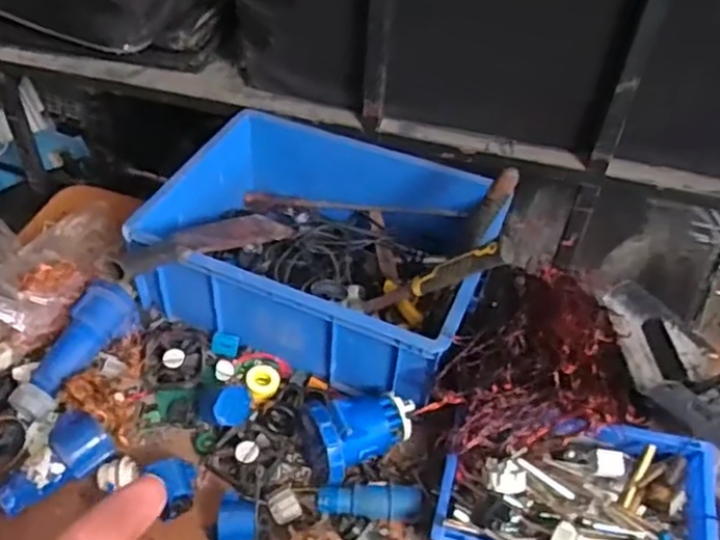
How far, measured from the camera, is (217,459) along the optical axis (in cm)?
92.1

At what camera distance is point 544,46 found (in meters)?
1.056

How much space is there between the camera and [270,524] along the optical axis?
2.789 feet

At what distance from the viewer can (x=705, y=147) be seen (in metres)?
1.078

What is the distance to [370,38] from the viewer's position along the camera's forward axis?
1047 mm

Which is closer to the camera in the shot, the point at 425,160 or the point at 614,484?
the point at 614,484

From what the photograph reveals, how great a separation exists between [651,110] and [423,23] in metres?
0.368

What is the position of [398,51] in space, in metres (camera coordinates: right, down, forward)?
(0.061, -0.349, 1.109)

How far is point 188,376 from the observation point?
0.984m

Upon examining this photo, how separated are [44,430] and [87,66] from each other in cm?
65.1

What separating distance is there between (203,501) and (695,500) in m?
0.611

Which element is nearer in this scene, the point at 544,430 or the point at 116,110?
the point at 544,430

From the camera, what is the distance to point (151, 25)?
113.7 cm

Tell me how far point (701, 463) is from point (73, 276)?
0.874m

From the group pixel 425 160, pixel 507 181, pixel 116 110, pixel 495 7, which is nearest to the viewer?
pixel 507 181

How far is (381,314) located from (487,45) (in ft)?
1.471

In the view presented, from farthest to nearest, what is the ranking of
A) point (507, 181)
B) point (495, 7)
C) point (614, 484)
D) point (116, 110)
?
point (116, 110), point (495, 7), point (507, 181), point (614, 484)

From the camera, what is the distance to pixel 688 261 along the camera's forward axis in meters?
1.520

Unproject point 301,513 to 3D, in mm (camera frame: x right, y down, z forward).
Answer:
(-73, 306, 868)

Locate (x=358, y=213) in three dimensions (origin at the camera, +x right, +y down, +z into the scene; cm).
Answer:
(-0.2, -10.1, 124.1)

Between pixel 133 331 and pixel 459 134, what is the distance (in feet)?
2.021

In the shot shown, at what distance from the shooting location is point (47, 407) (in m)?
0.903

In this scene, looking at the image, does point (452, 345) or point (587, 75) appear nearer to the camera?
point (452, 345)
